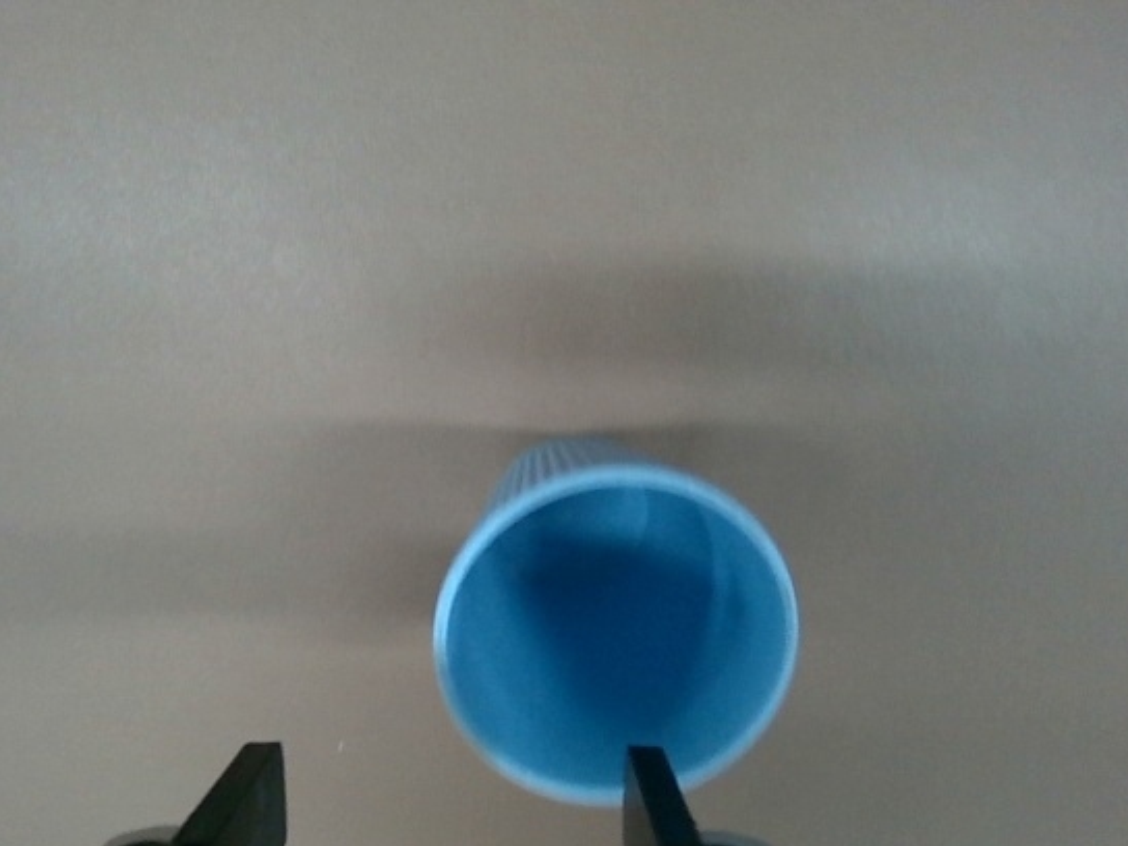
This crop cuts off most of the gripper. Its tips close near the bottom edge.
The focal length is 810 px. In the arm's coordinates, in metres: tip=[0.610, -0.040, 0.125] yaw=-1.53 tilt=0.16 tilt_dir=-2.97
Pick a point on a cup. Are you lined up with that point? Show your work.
Cup: at (616, 602)
Where the gripper would land: (465, 598)
Offset right in the image ~ 0.053 m
Offset up in the image ~ -0.001 m
Image right, in the arm's axes = (cos(yaw), sin(yaw)) = (cos(-1.53), sin(-1.53)) = (0.041, -0.999)
Image up, in the arm's axes = (-sin(yaw), cos(yaw)) = (0.999, 0.041)
Move = offset right * image right + offset up * image up = 0.053 * (0.041, -0.999) + (-0.001) * (0.999, 0.041) = (0.001, -0.053) m
Target = tip + move = (0.610, -0.040) + (0.001, -0.053) = (0.611, -0.093) m
Distance to move = sqrt(0.001**2 + (-0.053)**2) = 0.053 m
Lined up (within 0.02 m)? 0.053 >= 0.02, so no
